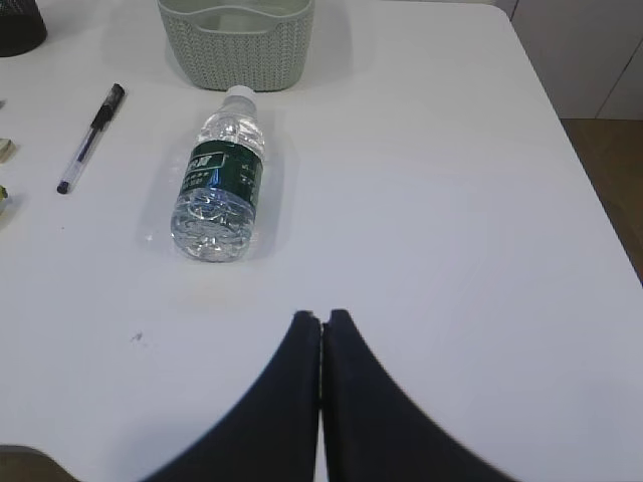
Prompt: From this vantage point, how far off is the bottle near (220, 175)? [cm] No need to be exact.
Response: 37 centimetres.

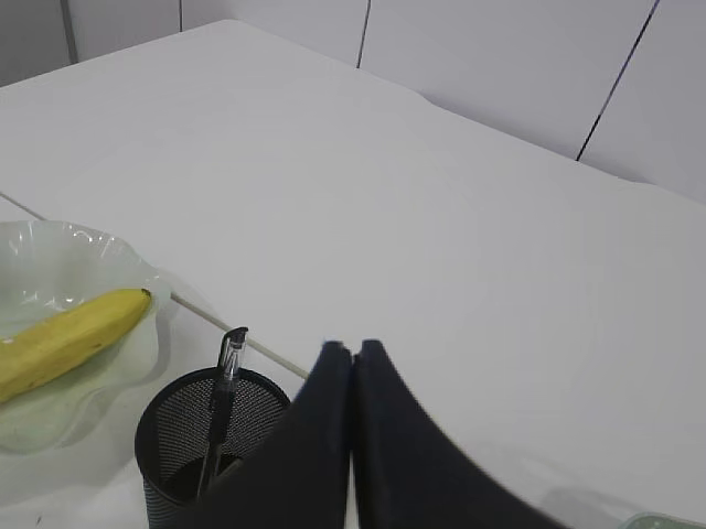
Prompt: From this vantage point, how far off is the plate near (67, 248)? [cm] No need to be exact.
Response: 46 centimetres.

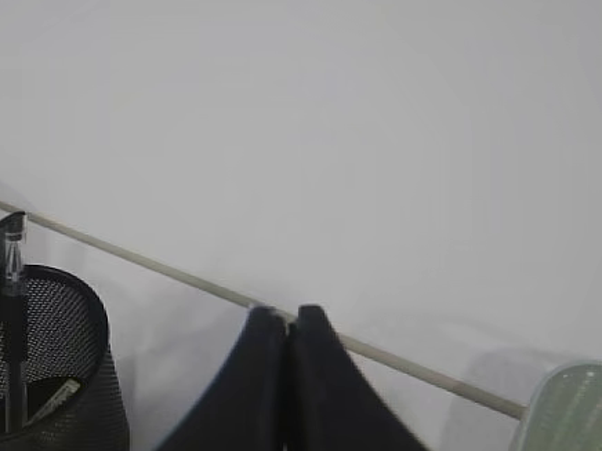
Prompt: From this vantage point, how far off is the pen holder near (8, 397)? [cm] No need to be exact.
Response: 31 centimetres.

